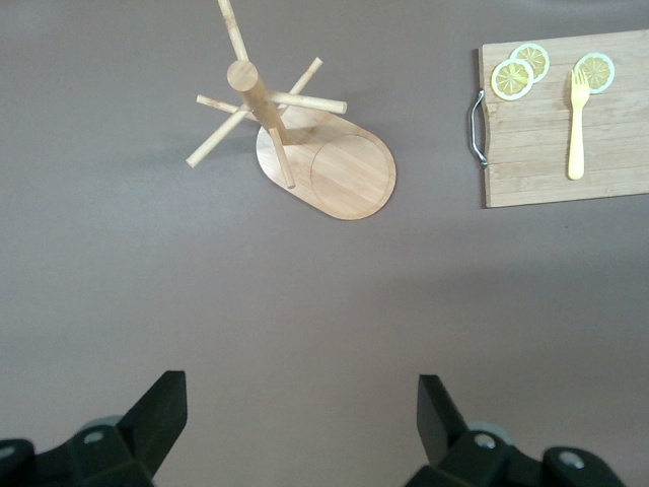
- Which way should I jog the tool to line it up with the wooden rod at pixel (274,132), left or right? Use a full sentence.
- Measured against the claw, the wooden rod at pixel (274,132) lies left.
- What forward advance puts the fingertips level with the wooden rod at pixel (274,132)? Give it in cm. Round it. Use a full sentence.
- Measured along the approach axis, the fingertips are short of the wooden rod at pixel (274,132) by 31 cm.
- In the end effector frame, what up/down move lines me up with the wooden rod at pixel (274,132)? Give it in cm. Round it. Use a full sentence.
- According to the wrist camera, the wooden rod at pixel (274,132) sits relative to the claw's center line at 17 cm up.
